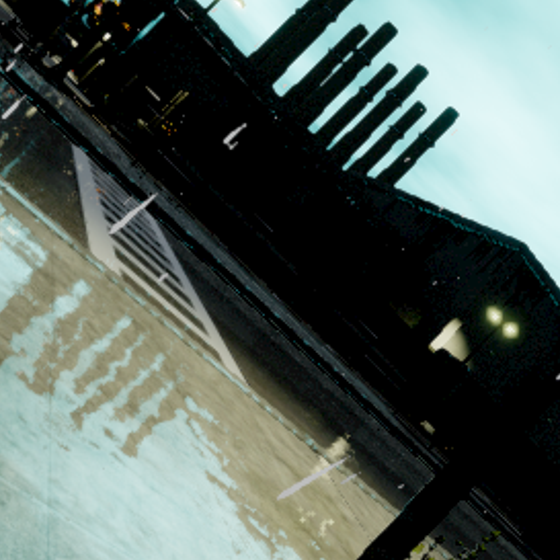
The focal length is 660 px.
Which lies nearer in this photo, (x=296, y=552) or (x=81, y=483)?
(x=81, y=483)

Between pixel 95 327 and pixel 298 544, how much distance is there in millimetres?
1984

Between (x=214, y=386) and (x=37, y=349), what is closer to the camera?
(x=37, y=349)

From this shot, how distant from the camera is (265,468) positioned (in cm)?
527

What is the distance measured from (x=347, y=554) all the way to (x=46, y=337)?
2947 millimetres

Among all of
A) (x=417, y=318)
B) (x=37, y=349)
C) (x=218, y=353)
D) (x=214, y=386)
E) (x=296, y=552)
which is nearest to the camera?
(x=37, y=349)

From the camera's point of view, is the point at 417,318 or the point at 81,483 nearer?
the point at 81,483

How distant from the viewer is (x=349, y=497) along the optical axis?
23.0 feet

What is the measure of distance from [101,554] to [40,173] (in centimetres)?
775

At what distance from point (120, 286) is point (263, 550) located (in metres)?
3.09

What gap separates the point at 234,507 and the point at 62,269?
7.48 feet

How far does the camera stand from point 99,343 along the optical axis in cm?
440

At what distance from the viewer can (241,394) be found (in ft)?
22.2

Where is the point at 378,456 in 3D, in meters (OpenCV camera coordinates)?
(2.15, 3.82, 14.82)

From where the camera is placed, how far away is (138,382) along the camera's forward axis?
14.5 ft

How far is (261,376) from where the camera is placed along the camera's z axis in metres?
10.6

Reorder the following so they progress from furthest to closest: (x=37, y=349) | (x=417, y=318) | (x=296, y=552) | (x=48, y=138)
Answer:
(x=417, y=318) > (x=48, y=138) > (x=296, y=552) > (x=37, y=349)

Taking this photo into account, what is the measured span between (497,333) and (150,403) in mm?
52916

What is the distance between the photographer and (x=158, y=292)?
9.32 meters

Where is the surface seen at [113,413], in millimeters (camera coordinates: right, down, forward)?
(-908, 712, 3647)

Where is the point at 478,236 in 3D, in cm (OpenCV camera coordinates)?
(1704, -387, 5626)

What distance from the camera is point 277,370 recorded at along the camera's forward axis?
12.8 meters

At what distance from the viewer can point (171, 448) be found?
3.94 m
